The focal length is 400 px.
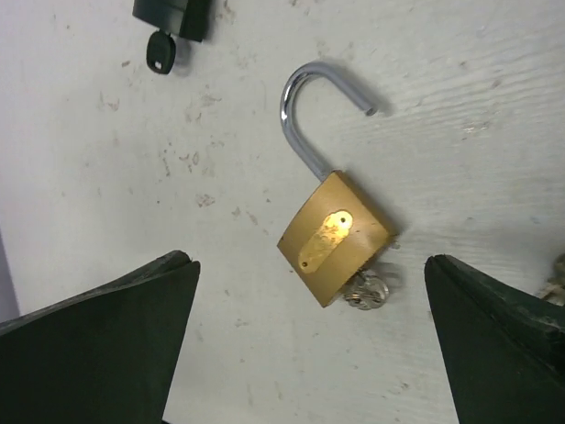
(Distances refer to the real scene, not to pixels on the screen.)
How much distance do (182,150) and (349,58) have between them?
0.160 metres

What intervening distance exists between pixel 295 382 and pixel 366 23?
24.1 centimetres

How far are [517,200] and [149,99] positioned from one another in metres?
0.284

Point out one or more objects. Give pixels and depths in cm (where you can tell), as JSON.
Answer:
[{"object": "black padlock", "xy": [171, 8]}, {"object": "brass padlock", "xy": [335, 238], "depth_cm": 22.2}]

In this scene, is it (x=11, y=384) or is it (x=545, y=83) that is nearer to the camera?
(x=11, y=384)

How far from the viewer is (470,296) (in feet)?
0.336

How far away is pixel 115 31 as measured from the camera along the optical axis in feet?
1.145

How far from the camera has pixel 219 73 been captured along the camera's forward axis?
281 mm

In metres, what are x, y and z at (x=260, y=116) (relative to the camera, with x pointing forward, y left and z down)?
(0.264, 0.014, -0.063)

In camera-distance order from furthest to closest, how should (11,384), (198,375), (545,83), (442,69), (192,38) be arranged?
(198,375) → (192,38) → (442,69) → (545,83) → (11,384)

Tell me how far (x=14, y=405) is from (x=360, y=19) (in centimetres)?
21.2

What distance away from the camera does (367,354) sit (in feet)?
0.804

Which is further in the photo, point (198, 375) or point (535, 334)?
point (198, 375)

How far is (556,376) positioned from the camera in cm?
6.5

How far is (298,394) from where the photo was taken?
0.290 metres

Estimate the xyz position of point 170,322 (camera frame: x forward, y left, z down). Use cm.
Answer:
(12.8, 3.5, 3.5)

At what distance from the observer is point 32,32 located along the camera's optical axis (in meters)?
0.442

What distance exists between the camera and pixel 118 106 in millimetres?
366
